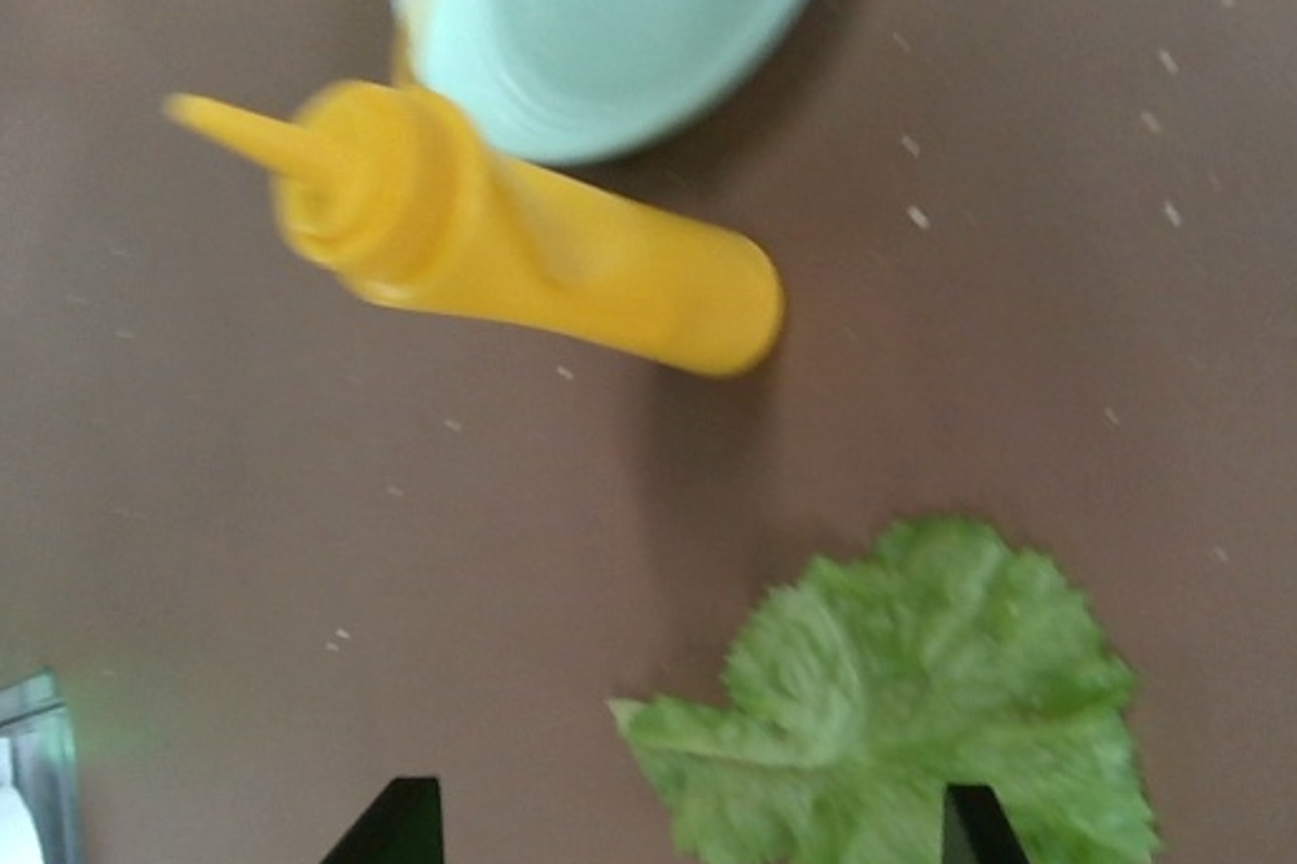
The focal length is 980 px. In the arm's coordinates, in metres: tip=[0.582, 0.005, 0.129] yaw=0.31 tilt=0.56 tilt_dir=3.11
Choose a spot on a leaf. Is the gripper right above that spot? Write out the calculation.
Leaf: pixel (917, 668)
Going straight down, the gripper lands at: (949, 696)
Gap right in the picture ~ -0.009 m
Gap up in the picture ~ 0.007 m
Picture right, in the arm's axes = (cos(yaw), sin(yaw)) = (cos(0.31), sin(0.31)) = (0.952, 0.305)
Picture up, in the arm's axes = (-sin(yaw), cos(yaw)) = (-0.305, 0.952)
Move = gap right * picture right + gap up * picture up = -0.009 * (0.952, 0.305) + 0.007 * (-0.305, 0.952) = (-0.011, 0.004) m
Goal = tip + move = (0.582, 0.005) + (-0.011, 0.004) = (0.571, 0.009) m
Length of the move = sqrt((-0.011)**2 + 0.004**2) = 0.012 m
Lined up (within 0.02 m)? 0.012 < 0.02, so yes
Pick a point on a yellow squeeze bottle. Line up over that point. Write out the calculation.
Yellow squeeze bottle: pixel (431, 222)
Going straight down, the gripper lands at: (949, 696)
Gap right in the picture ~ -0.063 m
Gap up in the picture ~ 0.112 m
Picture right, in the arm's axes = (cos(yaw), sin(yaw)) = (cos(0.31), sin(0.31)) = (0.952, 0.305)
Picture up, in the arm's axes = (-sin(yaw), cos(yaw)) = (-0.305, 0.952)
Move = gap right * picture right + gap up * picture up = -0.063 * (0.952, 0.305) + 0.112 * (-0.305, 0.952) = (-0.094, 0.087) m
Goal = tip + move = (0.582, 0.005) + (-0.094, 0.087) = (0.488, 0.092) m
Length of the move = sqrt((-0.094)**2 + 0.087**2) = 0.128 m
Already lined up (within 0.02 m)? 0.128 >= 0.02, so no
